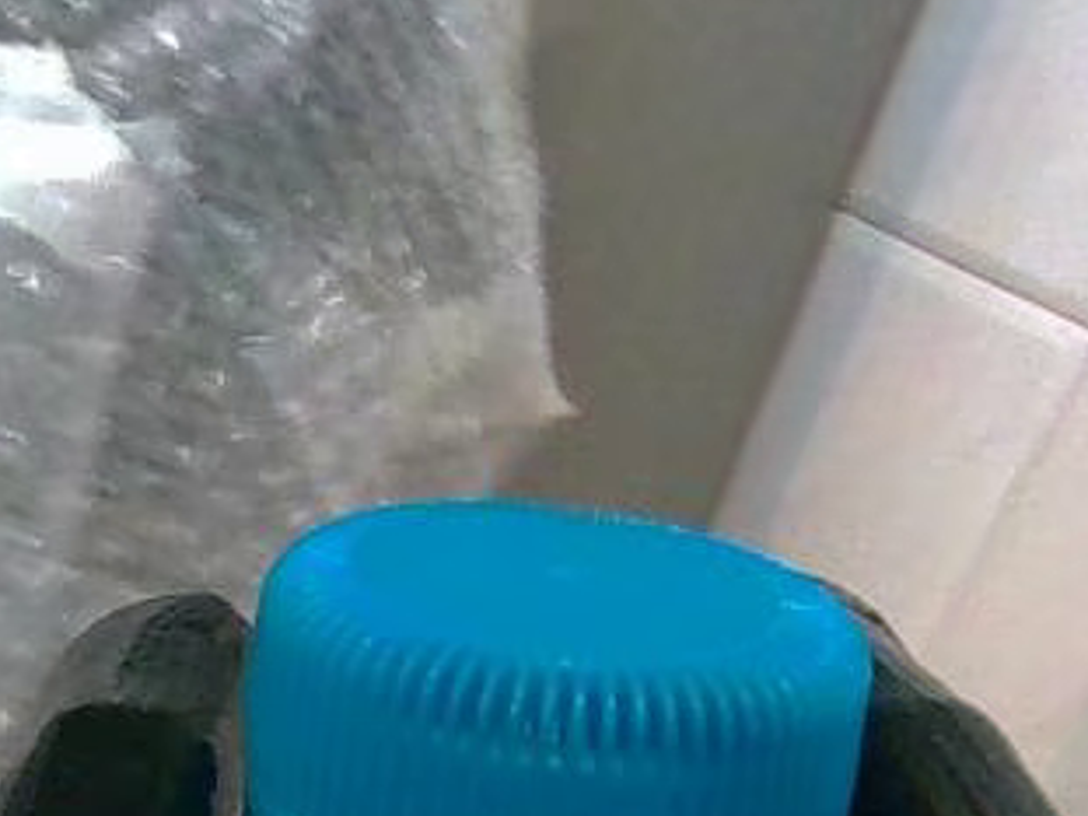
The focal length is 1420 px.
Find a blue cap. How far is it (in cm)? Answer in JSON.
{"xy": [554, 740], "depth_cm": 6.0}
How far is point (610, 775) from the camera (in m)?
0.060
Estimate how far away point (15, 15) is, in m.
0.197
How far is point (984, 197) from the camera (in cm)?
52.5
